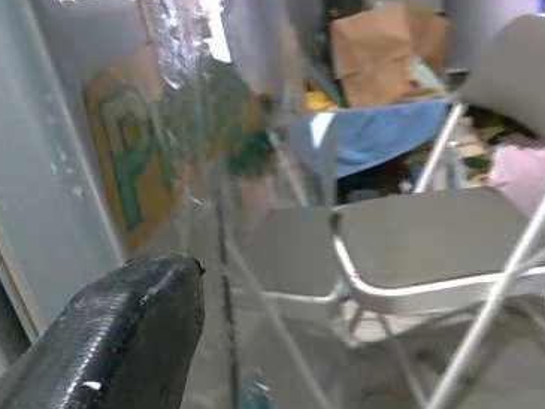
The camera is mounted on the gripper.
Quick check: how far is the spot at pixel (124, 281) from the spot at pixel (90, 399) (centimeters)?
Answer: Around 2.0cm, point to point.
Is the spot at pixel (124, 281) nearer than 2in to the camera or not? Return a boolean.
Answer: false
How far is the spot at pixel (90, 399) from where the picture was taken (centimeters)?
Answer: Roughly 6.4cm from the viewpoint.
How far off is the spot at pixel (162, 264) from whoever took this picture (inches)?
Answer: The camera is 3.5in from the spot at pixel (162, 264).
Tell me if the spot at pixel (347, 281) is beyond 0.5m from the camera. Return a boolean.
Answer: true
